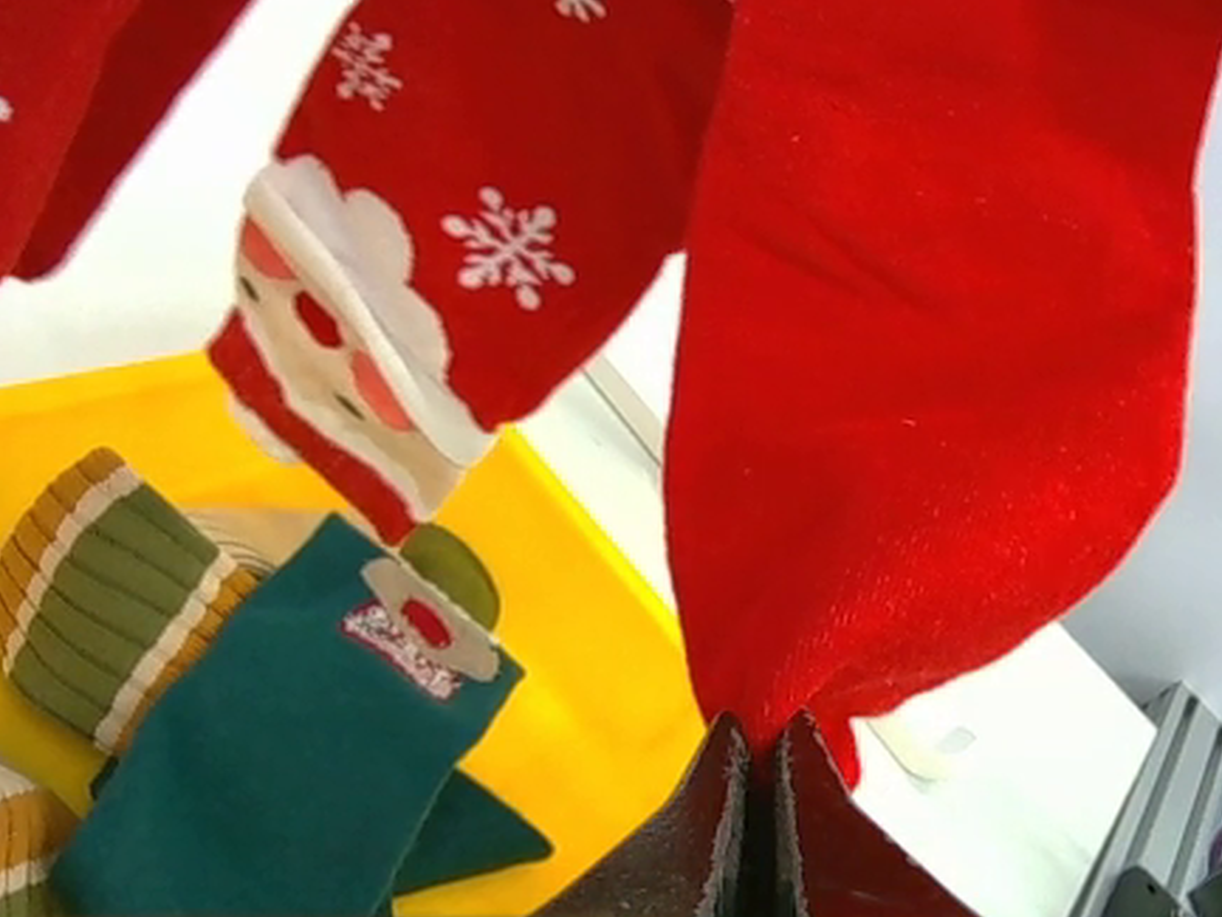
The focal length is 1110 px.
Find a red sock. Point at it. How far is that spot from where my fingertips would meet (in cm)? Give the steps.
Where the fingertips would meet: pixel (757, 736), depth ≈ 14.9 cm
Red sock: pixel (927, 444), depth ≈ 14.9 cm
Ahead = object depth - fingertip depth = 14.9 - 14.9 = 0.0 cm
Right of the fingertips ≈ 2.3 cm
Down from the fingertips ≈ -3.9 cm
Distance = √(ahead² + right² + down²) = √(0.0² + 2.3² + (-3.9)²) = 4.5 cm
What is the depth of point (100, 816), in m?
0.281
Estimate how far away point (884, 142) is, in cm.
15.4
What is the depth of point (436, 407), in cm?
23.1
